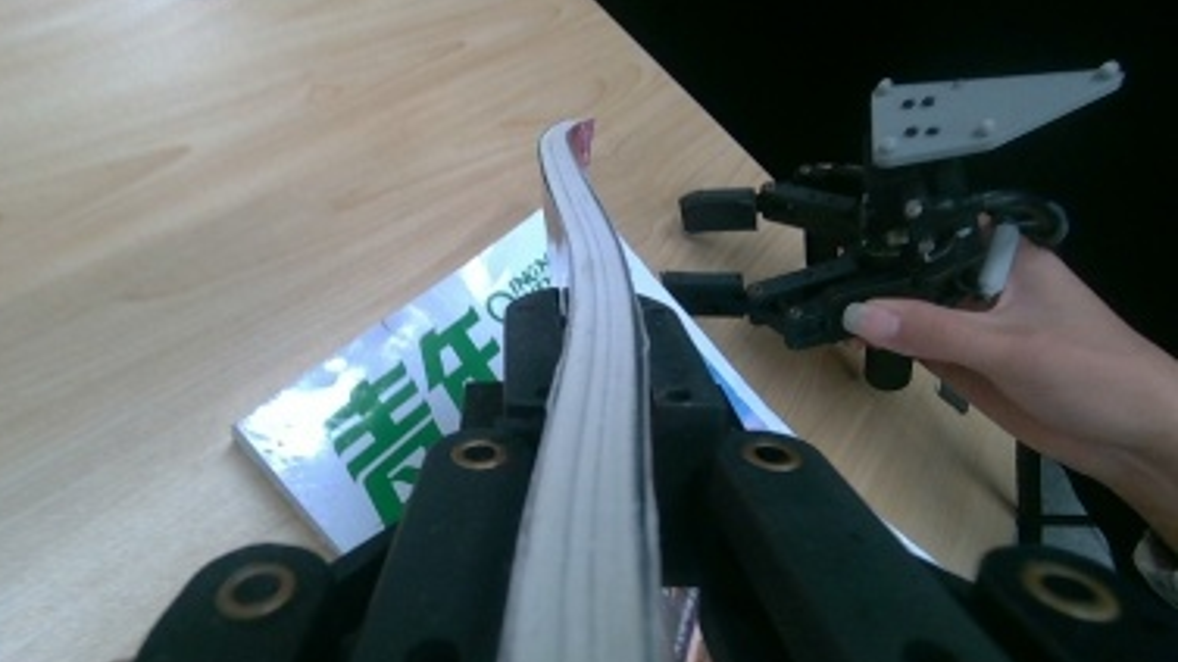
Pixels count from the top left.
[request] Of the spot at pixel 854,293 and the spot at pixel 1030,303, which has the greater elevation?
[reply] Of the spot at pixel 854,293 and the spot at pixel 1030,303, the spot at pixel 1030,303 is higher.
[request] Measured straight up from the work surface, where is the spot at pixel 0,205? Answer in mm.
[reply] The spot at pixel 0,205 is 0 millimeters above the work surface.
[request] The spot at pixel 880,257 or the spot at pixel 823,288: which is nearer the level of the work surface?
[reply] Of the spot at pixel 880,257 and the spot at pixel 823,288, the spot at pixel 823,288 is lower.
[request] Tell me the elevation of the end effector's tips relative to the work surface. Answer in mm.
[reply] To bring its tips level with the work surface, the hand must descend 154 millimeters.
